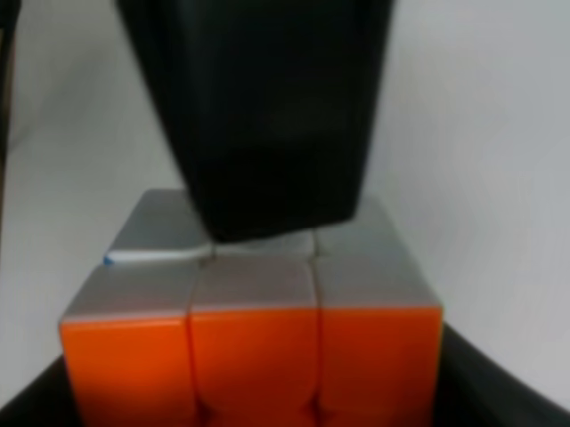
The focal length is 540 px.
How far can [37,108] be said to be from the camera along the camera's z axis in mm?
391

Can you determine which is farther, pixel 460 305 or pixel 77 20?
pixel 77 20

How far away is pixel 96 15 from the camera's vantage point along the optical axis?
1.374 ft

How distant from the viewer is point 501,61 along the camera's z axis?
0.391m

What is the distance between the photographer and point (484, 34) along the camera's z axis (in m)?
0.394

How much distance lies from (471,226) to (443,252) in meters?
0.026

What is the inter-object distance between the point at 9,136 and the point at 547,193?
36.9 cm

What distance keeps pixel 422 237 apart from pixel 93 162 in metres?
0.228

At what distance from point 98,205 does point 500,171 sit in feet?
0.892

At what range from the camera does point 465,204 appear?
36.7 centimetres

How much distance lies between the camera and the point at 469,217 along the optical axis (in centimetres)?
36.4

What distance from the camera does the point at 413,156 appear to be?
0.375 metres

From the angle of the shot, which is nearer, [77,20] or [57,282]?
[57,282]

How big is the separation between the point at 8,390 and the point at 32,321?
42mm

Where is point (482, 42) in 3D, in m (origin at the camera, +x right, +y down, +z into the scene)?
(0.137, -0.130, 0.393)

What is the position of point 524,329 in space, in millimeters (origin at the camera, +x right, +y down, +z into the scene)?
(148, 66, 349)

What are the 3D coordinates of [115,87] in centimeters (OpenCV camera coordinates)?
(-12.6, -9.9, 39.7)

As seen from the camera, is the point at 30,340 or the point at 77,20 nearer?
the point at 30,340

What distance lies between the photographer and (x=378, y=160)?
37.2 centimetres

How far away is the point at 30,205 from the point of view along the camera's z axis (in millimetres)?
369

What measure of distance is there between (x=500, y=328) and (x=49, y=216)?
303mm
